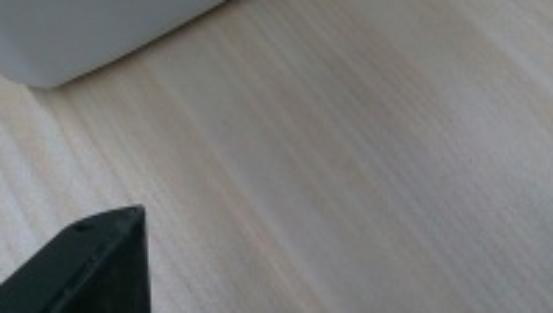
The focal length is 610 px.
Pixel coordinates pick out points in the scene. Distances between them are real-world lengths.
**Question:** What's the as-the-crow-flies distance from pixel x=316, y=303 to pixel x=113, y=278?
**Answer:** 6.7 centimeters.

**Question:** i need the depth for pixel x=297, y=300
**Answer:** 14.0 centimeters.

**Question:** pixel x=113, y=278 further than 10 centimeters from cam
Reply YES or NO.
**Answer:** NO.

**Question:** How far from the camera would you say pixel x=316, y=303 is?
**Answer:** 14.0 centimeters.

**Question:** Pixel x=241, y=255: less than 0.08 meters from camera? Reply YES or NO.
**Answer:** NO.

